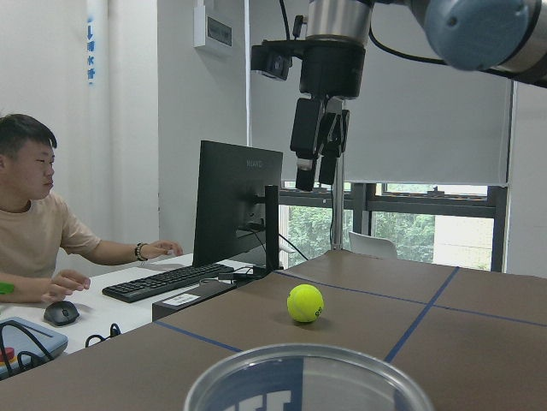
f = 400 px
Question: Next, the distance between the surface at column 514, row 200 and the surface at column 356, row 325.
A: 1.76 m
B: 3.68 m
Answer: A

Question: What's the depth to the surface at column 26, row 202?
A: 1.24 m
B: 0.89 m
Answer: A

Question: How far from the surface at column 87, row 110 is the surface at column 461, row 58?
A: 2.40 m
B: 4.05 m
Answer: A

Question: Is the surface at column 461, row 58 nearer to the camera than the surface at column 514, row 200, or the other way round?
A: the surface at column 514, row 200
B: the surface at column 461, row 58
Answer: B

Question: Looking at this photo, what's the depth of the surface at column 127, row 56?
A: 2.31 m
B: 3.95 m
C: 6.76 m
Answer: A

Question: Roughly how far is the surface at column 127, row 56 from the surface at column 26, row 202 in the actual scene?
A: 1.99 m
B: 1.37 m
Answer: B

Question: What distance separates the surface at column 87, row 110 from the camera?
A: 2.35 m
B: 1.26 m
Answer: A

